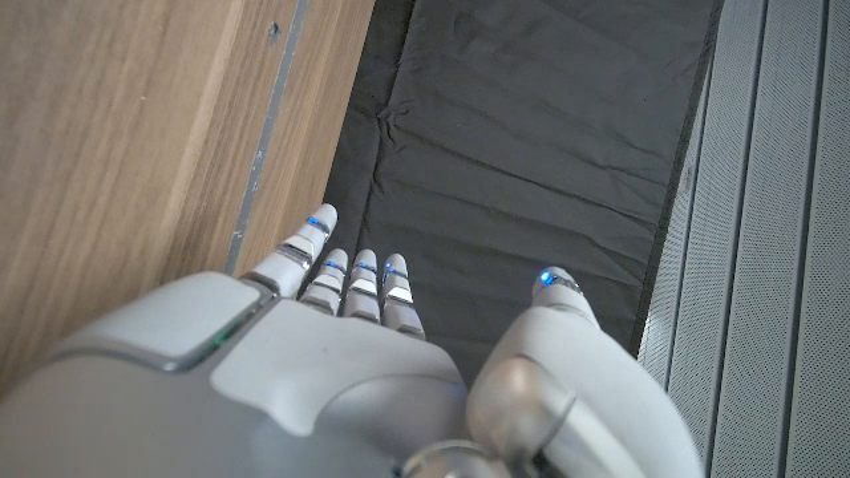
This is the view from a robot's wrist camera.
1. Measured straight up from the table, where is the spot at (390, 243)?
approx. 5.2 in
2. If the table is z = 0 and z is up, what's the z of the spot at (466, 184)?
approx. 10.6 in
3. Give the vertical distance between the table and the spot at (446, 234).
approx. 9.8 in
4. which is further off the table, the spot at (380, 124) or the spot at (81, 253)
the spot at (380, 124)
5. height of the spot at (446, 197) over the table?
approx. 9.1 in
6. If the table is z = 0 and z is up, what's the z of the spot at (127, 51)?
approx. 0.0 in
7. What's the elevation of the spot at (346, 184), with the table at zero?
approx. 0.7 in
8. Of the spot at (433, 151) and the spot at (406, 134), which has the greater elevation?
the spot at (433, 151)
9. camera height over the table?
approx. 4.5 in
